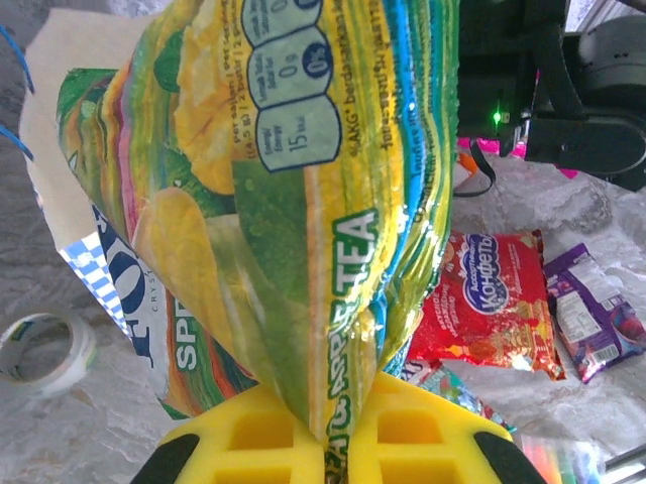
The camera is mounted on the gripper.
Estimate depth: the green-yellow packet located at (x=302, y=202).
5.9cm

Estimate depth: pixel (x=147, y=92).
7.6cm

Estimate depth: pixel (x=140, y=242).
7.8cm

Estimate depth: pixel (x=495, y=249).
55.1cm

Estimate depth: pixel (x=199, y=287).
7.1cm

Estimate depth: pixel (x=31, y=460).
42.4cm

